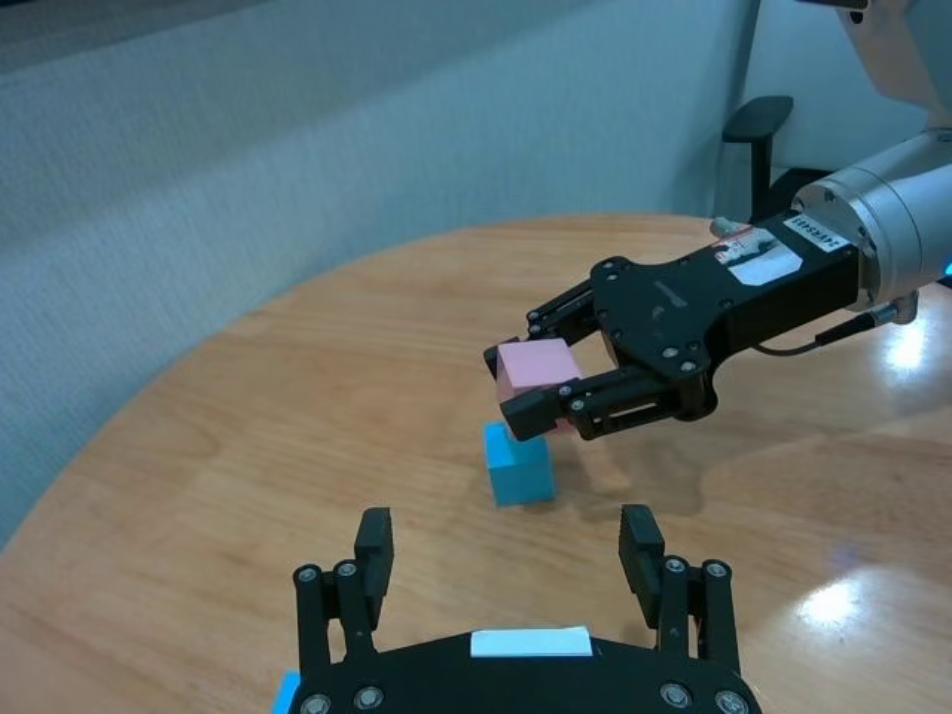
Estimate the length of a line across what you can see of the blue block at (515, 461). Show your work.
Real size ≈ 2.9 cm
Opposite edges: (487, 466), (548, 456)
Size in pixels = sqrt((548 - 487)^2 + (466 - 456)^2) = 62 px
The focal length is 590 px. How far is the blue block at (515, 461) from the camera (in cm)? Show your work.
Distance from the camera = focal length * real size / size in pixels = 590 * 2.9 / 62 = 27.6 cm
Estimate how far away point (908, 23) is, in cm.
18.4
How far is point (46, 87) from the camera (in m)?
0.349
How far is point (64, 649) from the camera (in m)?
0.272
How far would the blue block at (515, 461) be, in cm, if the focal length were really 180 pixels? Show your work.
Distance from the camera = focal length * real size / size in pixels = 180 * 2.9 / 62 = 8.4 cm
